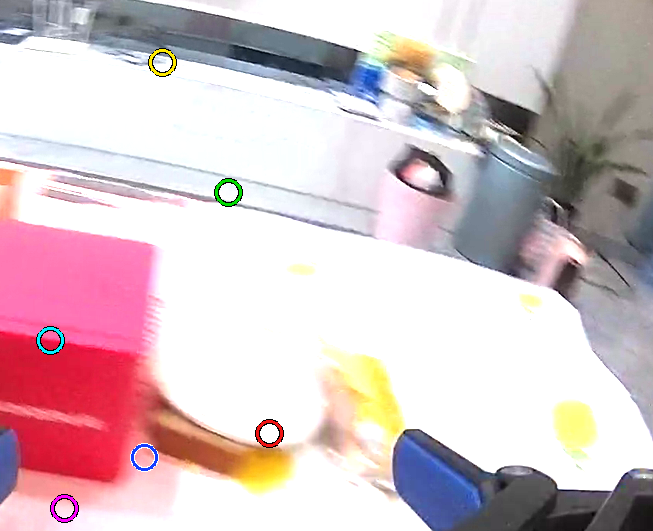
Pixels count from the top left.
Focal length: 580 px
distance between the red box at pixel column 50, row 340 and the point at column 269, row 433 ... 0.161 m
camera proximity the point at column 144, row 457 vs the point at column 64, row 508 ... The point at column 64, row 508
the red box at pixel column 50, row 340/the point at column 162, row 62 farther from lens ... The point at column 162, row 62
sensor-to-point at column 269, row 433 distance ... 0.369 m
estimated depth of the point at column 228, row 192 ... 1.771 m
